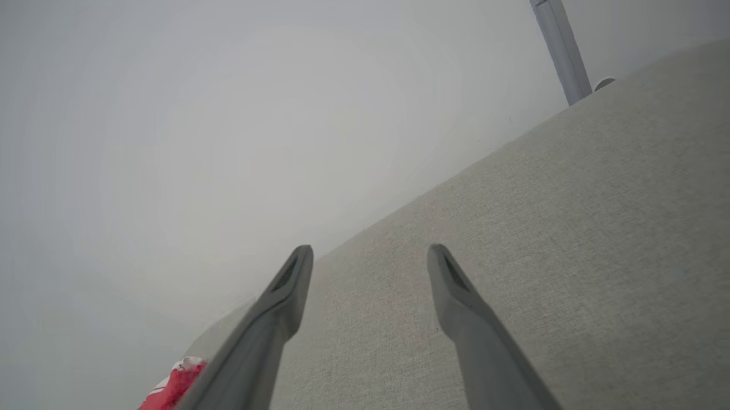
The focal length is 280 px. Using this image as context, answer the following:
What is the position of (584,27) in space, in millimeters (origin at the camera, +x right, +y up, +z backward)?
(358, 287, -432)

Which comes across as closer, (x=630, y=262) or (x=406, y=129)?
(x=630, y=262)

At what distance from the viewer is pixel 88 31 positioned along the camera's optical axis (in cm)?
42.5

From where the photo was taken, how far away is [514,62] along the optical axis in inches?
18.10

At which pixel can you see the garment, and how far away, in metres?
(173, 384), 0.405 metres

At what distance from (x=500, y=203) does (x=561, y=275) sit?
0.10m

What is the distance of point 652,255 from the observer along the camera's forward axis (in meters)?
0.17

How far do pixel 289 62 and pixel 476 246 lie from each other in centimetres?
41.3

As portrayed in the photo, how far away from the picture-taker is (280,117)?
1.656 ft

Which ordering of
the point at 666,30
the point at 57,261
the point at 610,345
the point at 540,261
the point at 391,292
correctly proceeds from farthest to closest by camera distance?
the point at 57,261 > the point at 666,30 > the point at 391,292 > the point at 540,261 > the point at 610,345

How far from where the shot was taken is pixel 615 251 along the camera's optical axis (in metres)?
0.18

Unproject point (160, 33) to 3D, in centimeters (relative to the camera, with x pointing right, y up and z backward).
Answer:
(-32.9, 27.9, -43.9)

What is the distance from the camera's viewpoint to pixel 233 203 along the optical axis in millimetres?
576

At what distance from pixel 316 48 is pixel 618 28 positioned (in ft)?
1.62

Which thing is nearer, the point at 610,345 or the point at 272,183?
the point at 610,345

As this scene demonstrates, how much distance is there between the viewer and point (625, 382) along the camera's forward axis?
14.1 centimetres

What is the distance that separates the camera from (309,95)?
0.49m

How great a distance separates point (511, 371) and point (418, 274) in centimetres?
23.3
